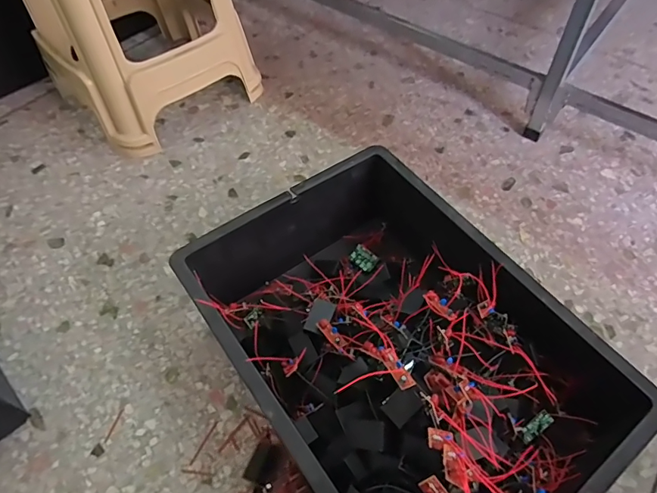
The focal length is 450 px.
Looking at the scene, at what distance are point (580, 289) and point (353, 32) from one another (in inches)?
35.49

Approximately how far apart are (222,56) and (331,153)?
29.5cm

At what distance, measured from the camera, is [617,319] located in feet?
2.30

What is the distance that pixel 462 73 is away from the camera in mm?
1125

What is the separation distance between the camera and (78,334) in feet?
2.46

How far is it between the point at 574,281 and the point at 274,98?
76.3 centimetres

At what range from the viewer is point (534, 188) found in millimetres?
885

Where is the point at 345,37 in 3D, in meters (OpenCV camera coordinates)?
(0.050, -0.562, 1.236)

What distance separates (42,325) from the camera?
0.76m

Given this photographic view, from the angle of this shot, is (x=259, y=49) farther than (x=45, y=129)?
Yes

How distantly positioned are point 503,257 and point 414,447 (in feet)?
0.89

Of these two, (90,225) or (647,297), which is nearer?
(647,297)

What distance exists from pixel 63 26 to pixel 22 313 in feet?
1.58

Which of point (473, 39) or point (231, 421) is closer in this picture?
point (231, 421)

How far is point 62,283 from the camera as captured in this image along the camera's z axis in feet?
2.64

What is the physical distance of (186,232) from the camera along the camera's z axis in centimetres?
85.2

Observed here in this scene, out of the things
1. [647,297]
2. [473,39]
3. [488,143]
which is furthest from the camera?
[473,39]

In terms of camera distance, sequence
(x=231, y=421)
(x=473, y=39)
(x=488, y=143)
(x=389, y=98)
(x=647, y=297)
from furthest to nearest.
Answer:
(x=473, y=39), (x=389, y=98), (x=488, y=143), (x=647, y=297), (x=231, y=421)

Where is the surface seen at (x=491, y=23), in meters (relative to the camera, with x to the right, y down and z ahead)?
(0.455, -0.619, 1.239)

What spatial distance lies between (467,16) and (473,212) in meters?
0.73

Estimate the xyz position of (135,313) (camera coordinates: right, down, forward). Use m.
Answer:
(-0.311, 0.110, 0.762)

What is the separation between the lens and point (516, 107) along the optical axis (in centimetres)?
101.3

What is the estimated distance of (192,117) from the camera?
106.0 centimetres
